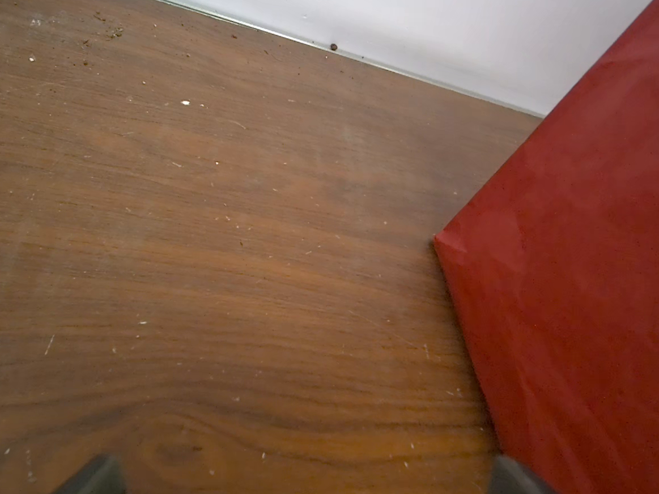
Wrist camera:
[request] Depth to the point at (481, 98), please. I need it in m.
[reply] about 0.510m
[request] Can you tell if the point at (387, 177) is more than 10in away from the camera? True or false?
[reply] true
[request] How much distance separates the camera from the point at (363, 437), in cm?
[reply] about 19.9cm
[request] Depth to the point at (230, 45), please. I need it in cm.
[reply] about 35.4cm
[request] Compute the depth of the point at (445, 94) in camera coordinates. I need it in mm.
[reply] about 444mm
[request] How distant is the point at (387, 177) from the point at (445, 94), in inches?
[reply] about 7.2in
